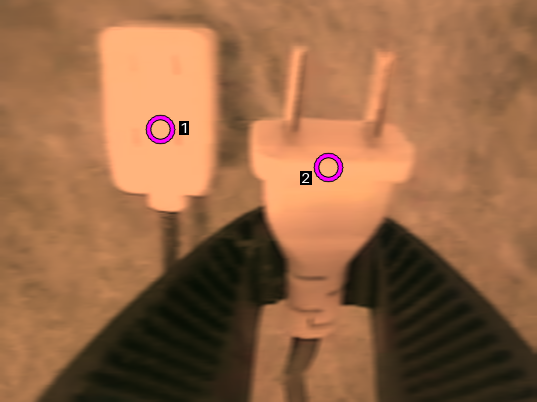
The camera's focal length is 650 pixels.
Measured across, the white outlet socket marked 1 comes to 0.032 meters.
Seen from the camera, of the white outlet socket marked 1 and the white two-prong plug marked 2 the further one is the white outlet socket.
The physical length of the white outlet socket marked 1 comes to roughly 0.058 meters.
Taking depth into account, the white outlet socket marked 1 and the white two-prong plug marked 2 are 0.101 meters apart.
